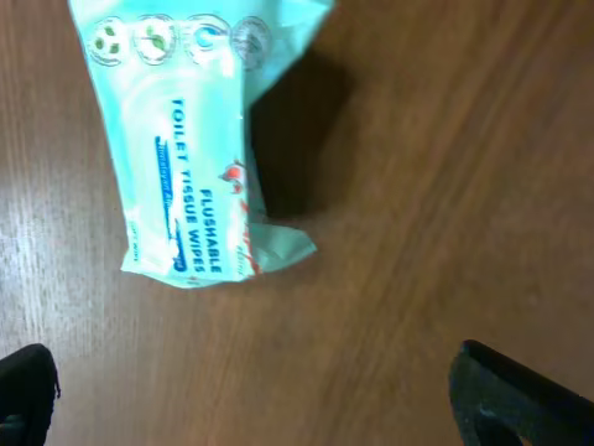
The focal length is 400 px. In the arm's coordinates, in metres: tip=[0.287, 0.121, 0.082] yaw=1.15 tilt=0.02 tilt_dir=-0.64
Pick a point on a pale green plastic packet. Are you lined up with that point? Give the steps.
Pale green plastic packet: pixel (186, 57)
Going straight down, the gripper lands at: (261, 252)
Error right in the image ≈ -0.022 m
Error up in the image ≈ 0.064 m
Image right, in the arm's axes = (cos(yaw), sin(yaw)) = (cos(1.15), sin(1.15)) = (0.408, 0.913)
Image up, in the arm's axes = (-sin(yaw), cos(yaw)) = (-0.913, 0.408)
Move = error right × image right + error up × image up = -0.022 × (0.408, 0.913) + 0.064 × (-0.913, 0.408) = (-0.067, 0.006) m
New position = tip + move = (0.287, 0.121) + (-0.067, 0.006) = (0.220, 0.127) m
Length of the move = √((-0.067)² + 0.006²) = 0.067 m
Lined up (within 0.02 m)? 0.067 ≥ 0.02, so no
